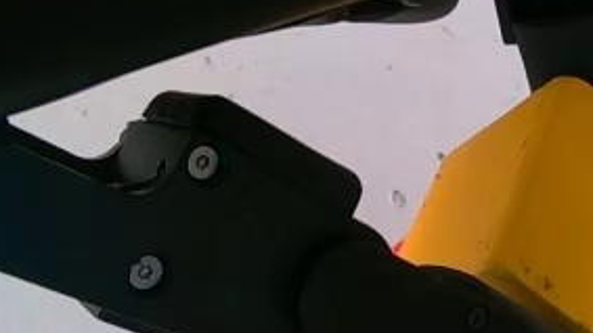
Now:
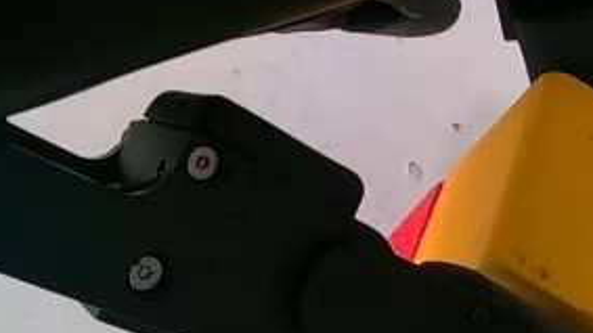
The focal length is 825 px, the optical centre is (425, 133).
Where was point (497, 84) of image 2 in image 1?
[483, 115]
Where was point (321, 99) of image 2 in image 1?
[312, 126]
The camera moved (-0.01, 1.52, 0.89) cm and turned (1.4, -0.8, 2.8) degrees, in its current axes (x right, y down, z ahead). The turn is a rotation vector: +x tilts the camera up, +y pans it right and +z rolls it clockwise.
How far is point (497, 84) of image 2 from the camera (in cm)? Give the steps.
Match in image 1: (483, 115)
Lens distortion: small
Corrected for the turn = (483, 115) rotated by (-1.4, 0.8, -2.8) degrees = (494, 132)
Parallax in y = 132 - 84 = 48 px
Pixels from centre = 132 - 133 = -1 px
Depth = (focal length * move down - pixels from centre * move ahead) / parallax = (825 * 1.52 - (-1) * 0.89) / 48 = (1254 - (-0.89)) / 48 = 1254.89 / 48 = 26.1 cm
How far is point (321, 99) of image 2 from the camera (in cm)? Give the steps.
Match in image 1: (312, 126)
Lens distortion: small
Corrected for the turn = (312, 126) rotated by (-1.4, 0.8, -2.8) degrees = (324, 151)
Parallax in y = 151 - 99 = 52 px
Pixels from centre = 151 - 133 = 18 px
Depth = (focal length * move down - pixels from centre * move ahead) / parallax = (825 * 1.52 - 18 * 0.89) / 52 = (1254 - 16.02) / 52 = 1237.98 / 52 = 23.8 cm
